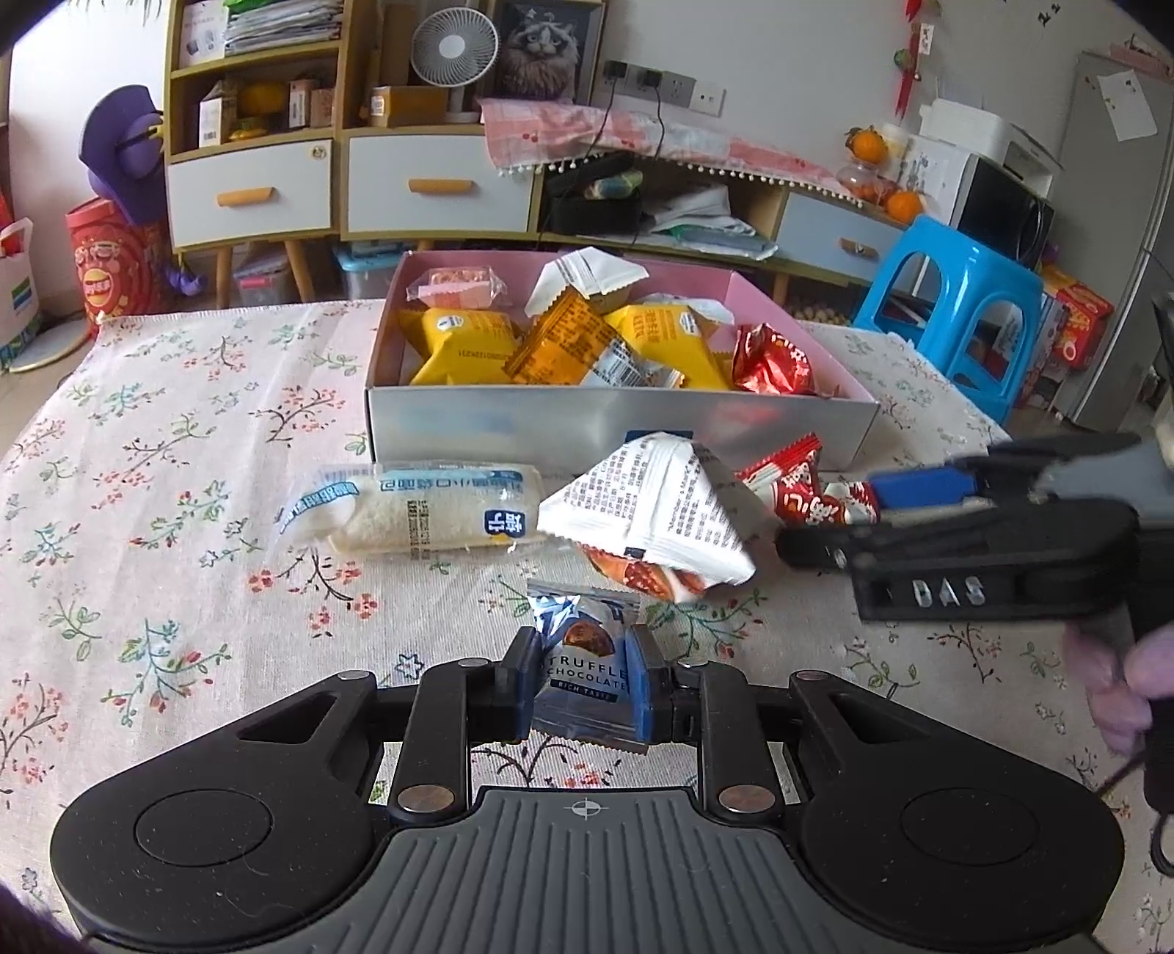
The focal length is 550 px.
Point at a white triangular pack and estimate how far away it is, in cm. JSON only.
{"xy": [662, 501], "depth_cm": 17.0}
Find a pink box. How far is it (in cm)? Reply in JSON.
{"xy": [552, 428], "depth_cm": 22.8}
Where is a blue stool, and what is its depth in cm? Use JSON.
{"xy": [976, 276], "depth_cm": 81.4}
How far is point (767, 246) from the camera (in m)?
1.08
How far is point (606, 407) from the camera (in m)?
0.23
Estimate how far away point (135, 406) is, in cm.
24.7
